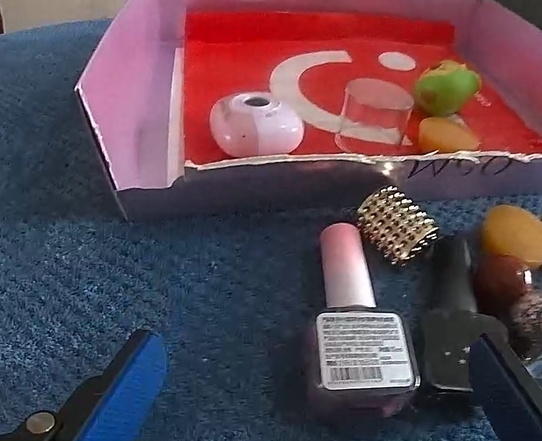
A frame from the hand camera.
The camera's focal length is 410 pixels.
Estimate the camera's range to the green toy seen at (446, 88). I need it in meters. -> It's about 0.248 m away.
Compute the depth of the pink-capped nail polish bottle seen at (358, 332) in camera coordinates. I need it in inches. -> Around 5.0 in.
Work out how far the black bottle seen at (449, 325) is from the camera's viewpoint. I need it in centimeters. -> Around 13.1 cm.
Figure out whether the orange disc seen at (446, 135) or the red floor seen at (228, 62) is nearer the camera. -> Should be the orange disc.
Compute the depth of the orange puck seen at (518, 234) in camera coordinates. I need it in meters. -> Roughly 0.166 m from the viewpoint.
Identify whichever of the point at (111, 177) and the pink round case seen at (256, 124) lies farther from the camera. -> The pink round case seen at (256, 124) is further away.
